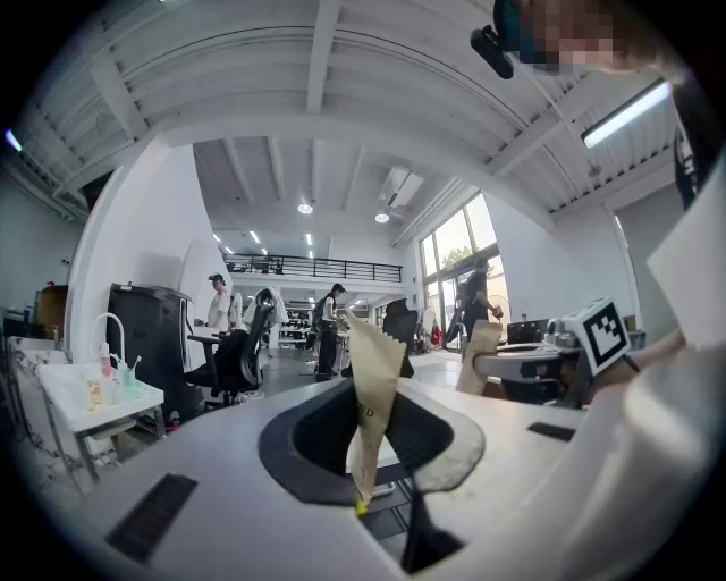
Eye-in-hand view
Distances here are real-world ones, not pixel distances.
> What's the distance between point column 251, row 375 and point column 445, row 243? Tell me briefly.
Somewhere around 573 centimetres.
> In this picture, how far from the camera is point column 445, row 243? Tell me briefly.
About 511 centimetres from the camera.
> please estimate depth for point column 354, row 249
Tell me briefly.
The camera is 691 centimetres from point column 354, row 249.
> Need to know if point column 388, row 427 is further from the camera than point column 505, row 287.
no
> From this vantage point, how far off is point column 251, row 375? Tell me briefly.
Roughly 104 centimetres.
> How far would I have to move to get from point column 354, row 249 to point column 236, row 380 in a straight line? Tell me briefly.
Roughly 642 centimetres.
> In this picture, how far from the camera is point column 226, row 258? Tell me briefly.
It's 581 centimetres away.
